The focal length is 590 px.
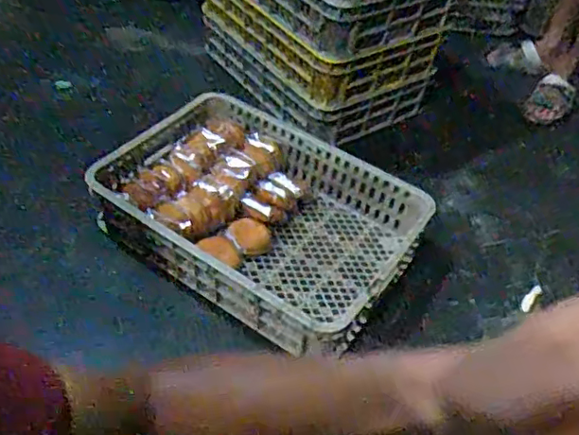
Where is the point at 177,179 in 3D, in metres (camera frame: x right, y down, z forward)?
(-0.243, -0.083, 1.273)

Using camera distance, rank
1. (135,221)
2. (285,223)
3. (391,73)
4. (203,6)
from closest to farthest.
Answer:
(135,221) → (285,223) → (391,73) → (203,6)

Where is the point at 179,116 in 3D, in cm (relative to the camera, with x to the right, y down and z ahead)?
(-24.1, -22.0, 128.5)

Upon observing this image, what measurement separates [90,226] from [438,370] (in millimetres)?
996

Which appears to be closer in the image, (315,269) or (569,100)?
(315,269)

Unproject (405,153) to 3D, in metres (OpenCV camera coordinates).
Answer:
(0.329, -0.181, 1.666)

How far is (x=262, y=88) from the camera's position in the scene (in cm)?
155.6

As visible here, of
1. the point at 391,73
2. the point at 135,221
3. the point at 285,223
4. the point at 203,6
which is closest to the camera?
the point at 135,221

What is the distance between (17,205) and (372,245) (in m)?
0.724

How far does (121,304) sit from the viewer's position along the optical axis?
3.846ft

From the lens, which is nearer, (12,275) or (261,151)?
(12,275)

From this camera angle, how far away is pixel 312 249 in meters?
1.245

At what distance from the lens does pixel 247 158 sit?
134.7 centimetres

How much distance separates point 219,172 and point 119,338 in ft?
1.296

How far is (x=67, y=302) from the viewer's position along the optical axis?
1.188m

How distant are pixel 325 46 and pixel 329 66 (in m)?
0.048

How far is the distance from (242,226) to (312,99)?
399 mm

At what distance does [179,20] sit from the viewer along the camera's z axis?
1.699 m

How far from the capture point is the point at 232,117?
1.332 m

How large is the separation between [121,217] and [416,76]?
0.858 metres

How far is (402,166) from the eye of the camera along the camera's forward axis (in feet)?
5.546

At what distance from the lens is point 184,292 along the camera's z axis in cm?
115.0

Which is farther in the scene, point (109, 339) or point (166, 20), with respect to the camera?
point (166, 20)
